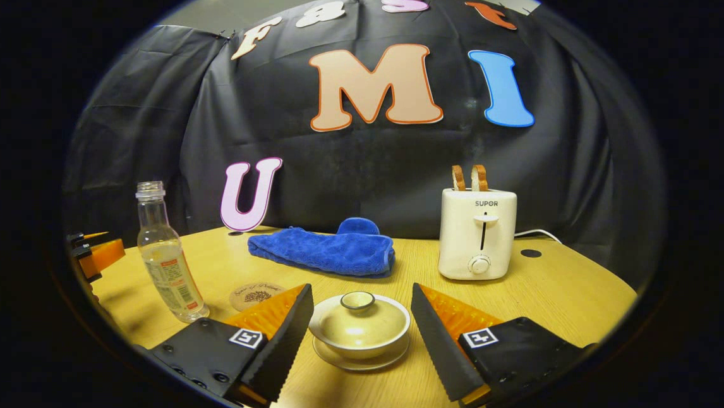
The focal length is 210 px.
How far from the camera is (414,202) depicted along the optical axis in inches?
21.48

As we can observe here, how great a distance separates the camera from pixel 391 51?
0.42 m

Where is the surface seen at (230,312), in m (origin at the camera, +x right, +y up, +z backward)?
(-0.186, -0.175, -0.202)

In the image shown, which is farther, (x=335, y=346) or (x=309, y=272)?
(x=309, y=272)

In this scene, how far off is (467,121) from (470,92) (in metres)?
0.10

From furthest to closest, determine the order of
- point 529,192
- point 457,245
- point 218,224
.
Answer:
point 218,224 → point 529,192 → point 457,245

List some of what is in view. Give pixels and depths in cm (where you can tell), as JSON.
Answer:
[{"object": "white toaster", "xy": [477, 232], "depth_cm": 27.4}, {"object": "wooden table", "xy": [567, 290]}, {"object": "blue towel", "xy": [324, 250], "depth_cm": 41.0}, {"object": "clear uncapped water bottle", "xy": [166, 258]}, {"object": "round wooden coaster", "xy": [256, 296], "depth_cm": 25.2}, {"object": "cream teacup", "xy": [359, 338], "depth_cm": 12.2}]

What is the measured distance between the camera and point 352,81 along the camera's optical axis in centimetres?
47.1

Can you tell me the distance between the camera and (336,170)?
59.0 cm

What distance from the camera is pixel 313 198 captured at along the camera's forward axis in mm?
641

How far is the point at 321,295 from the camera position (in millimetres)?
282

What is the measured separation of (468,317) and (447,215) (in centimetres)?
24.6

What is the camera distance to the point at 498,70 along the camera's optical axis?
14.15 inches

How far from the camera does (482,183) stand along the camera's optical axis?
1.116 feet

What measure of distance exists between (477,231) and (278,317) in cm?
29.4

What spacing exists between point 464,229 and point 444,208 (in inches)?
2.29

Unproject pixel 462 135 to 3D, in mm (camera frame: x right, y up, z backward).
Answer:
(265, 206, -458)

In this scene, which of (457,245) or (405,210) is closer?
(457,245)
